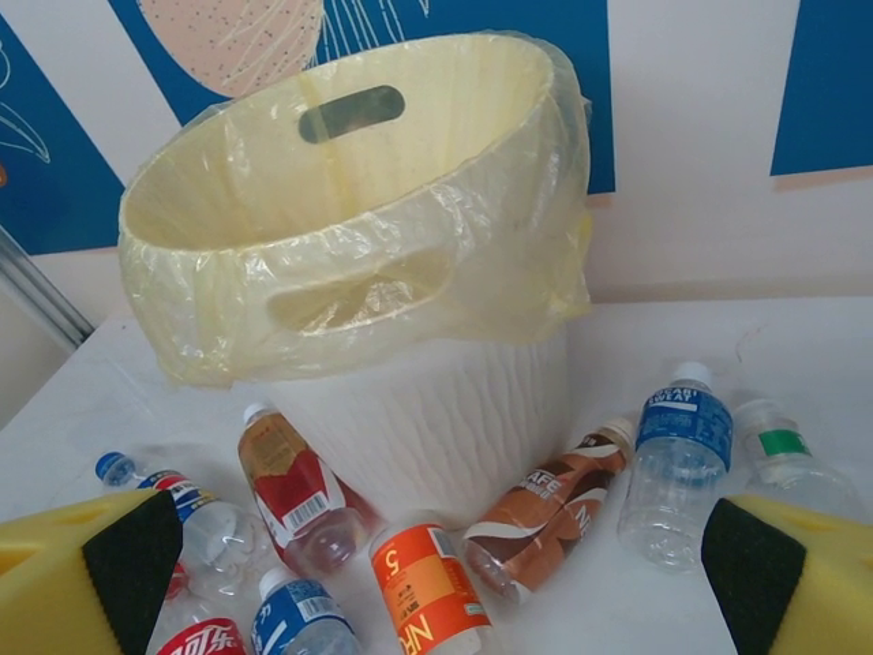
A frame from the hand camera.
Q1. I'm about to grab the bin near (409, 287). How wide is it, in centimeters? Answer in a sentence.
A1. Measured across, the bin near (409, 287) comes to 23.2 centimeters.

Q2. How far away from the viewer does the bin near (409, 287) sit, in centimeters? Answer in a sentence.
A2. Along the camera's viewing axis, the bin near (409, 287) is 24.0 centimeters out.

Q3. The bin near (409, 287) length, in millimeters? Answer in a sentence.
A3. The physical length of the bin near (409, 287) comes to roughly 330 millimeters.

